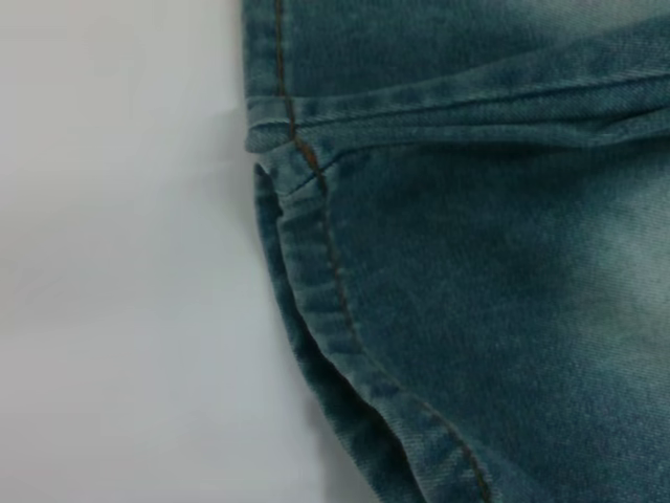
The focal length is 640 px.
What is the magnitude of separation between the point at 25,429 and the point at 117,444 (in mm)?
34

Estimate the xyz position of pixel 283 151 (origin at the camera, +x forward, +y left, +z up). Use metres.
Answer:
(0.201, 0.014, 0.032)

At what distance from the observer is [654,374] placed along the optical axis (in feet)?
0.678

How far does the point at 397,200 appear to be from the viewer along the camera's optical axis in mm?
220

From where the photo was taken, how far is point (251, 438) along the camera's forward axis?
0.218 metres

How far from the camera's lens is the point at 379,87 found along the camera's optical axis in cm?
23.3

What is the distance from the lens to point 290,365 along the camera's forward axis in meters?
0.221

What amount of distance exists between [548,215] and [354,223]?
0.211 feet

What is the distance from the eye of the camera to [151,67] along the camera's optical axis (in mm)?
242

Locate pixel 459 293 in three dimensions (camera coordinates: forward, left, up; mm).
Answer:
(216, -44, -13)

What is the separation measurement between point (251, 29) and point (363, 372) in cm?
13.3

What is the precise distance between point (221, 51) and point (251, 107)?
34 millimetres

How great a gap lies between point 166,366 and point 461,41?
155mm

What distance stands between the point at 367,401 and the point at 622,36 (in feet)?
0.462

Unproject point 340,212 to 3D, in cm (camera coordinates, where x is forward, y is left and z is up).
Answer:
(22.0, -0.4, 1.5)

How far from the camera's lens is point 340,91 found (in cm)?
23.3

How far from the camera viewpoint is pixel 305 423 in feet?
0.714

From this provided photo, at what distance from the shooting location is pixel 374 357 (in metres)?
0.215
